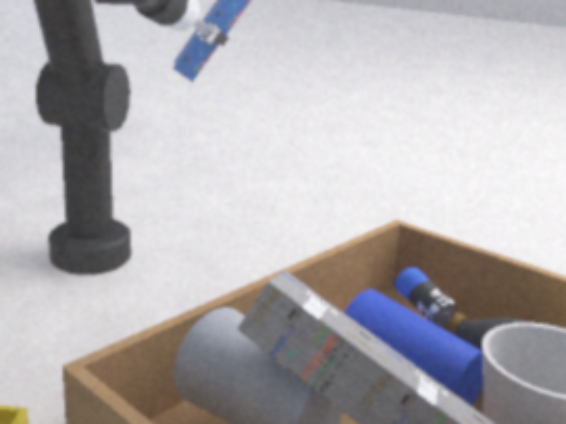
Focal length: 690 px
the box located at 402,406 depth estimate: 42 centimetres
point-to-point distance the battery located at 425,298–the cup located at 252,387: 21 centimetres
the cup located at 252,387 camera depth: 45 centimetres
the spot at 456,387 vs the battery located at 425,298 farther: The battery located at 425,298
